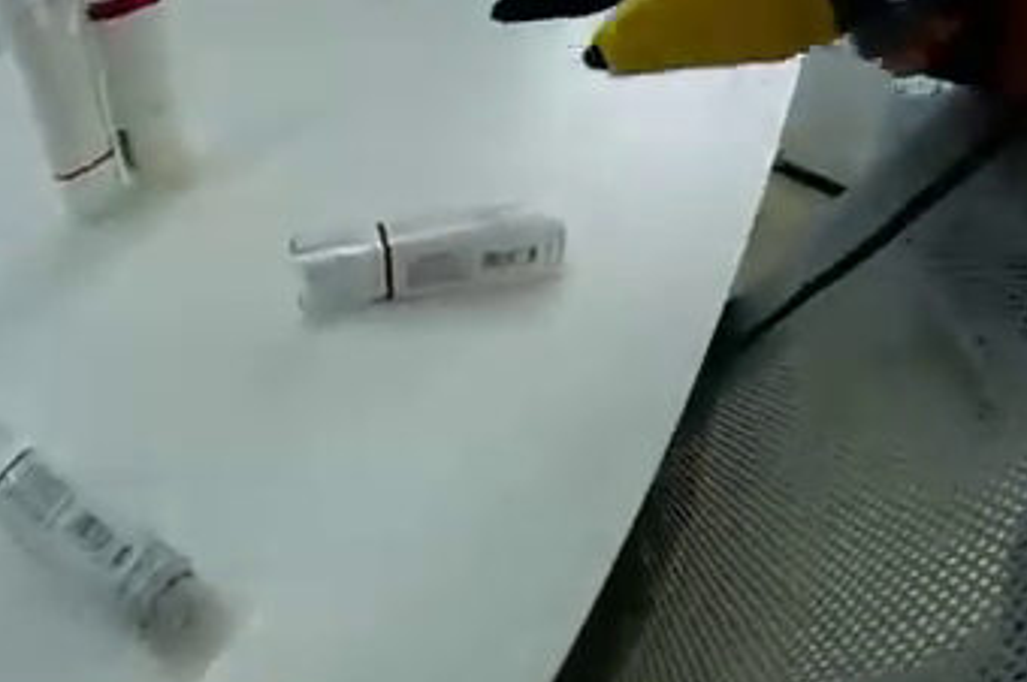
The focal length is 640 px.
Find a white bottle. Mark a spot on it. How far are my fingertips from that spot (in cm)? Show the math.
Where the fingertips would meet: at (439, 667), depth: about 12.4 cm
White bottle: at (493, 245), depth: about 27.1 cm
Ahead = object depth - fingertip depth = 27.1 - 12.4 = 14.7 cm
Right of the fingertips: about 2.1 cm
Down from the fingertips: about -12.7 cm
Total distance = sqrt(ahead^2 + right^2 + down^2) = sqrt(14.7^2 + 2.1^2 + (-12.7)^2) = 19.5 cm
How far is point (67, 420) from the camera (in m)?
0.23
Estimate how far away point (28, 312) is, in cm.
27.6
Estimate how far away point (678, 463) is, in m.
0.24
